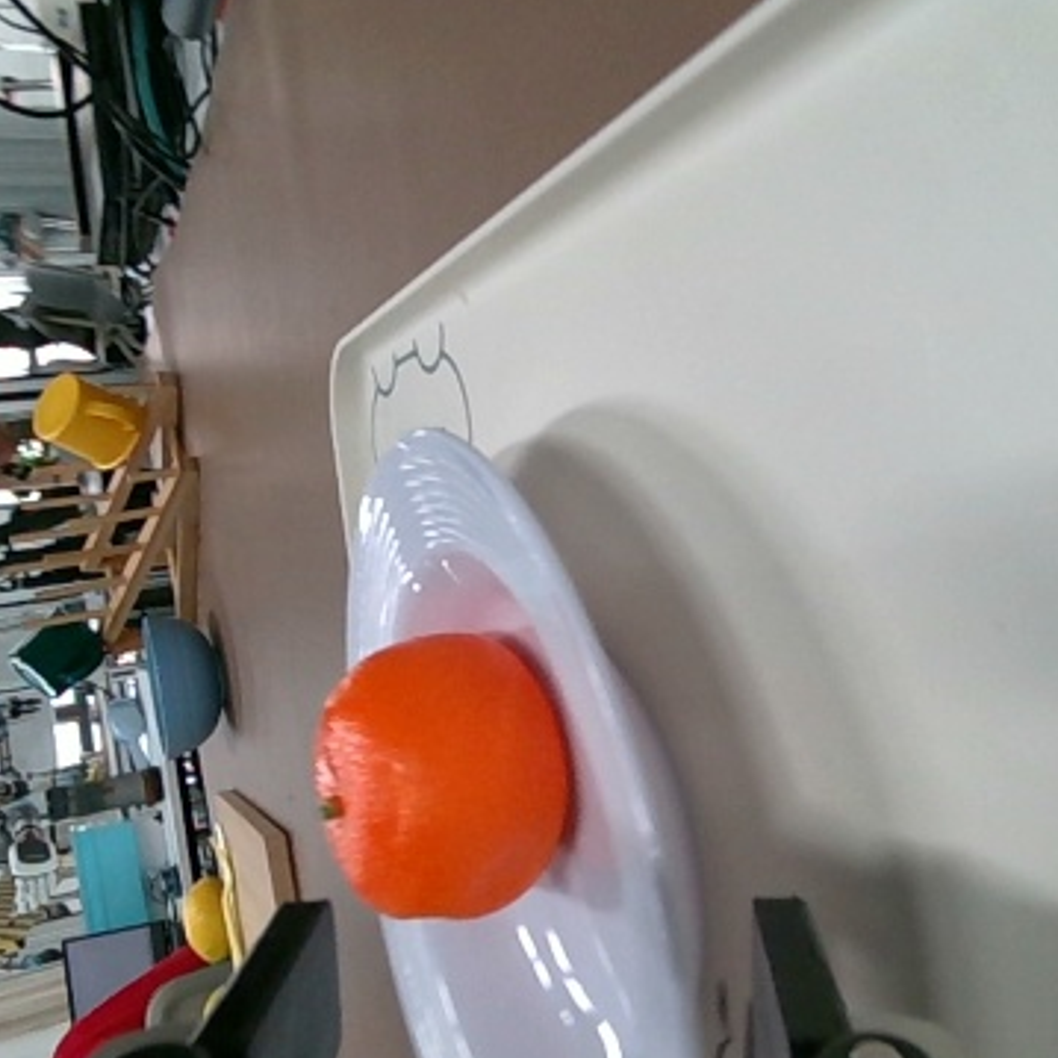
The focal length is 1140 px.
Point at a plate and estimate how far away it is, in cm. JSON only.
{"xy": [546, 1009], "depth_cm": 32.7}
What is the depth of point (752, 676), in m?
0.222
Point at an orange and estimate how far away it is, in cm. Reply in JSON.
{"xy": [443, 767], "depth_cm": 27.9}
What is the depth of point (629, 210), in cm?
24.3
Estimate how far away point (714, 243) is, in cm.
21.5
